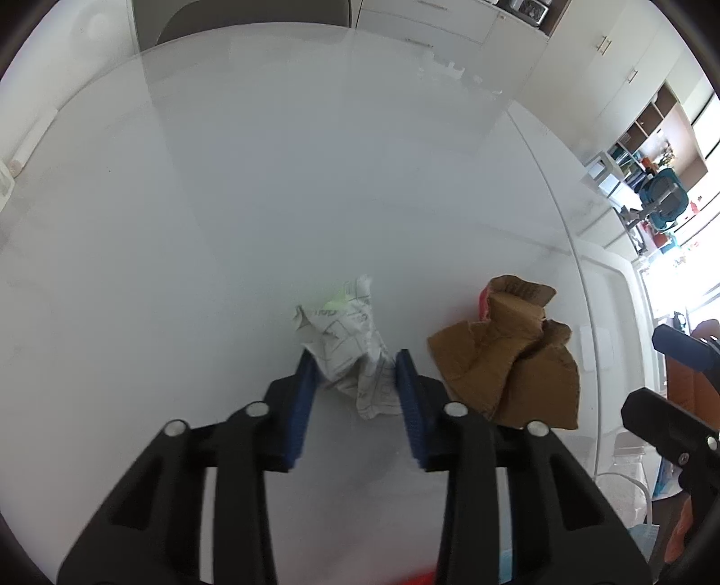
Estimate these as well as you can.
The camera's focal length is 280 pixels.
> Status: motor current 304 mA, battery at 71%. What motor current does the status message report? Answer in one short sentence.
The reported motor current is 304 mA.
> Estimate the distance from the camera to the surface at (465, 149). Reply in plain English.
Maybe 21.7 cm.
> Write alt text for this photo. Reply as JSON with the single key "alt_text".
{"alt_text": "A black two-fingered gripper reaching toward crumpled white paper on a glossy white table, with a piece of folded brown cardboard beside it."}
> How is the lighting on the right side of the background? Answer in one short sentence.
It is very bright, with some areas washed out.
> What is the direct line distance between the table located at (225, 202) and the surface at (240, 254)? Reply in plain English.
The distance is about 4.1 cm.
> which of the table located at (225, 202) and the surface at (563, 279) does the camera see from farther away
Reply in plain English.
I think the surface at (563, 279).
> between the surface at (431, 169) and the surface at (246, 179) which is further from camera
Reply in plain English.
The surface at (431, 169) is the more distant one.
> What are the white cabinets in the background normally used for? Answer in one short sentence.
They are normally used for storing things.
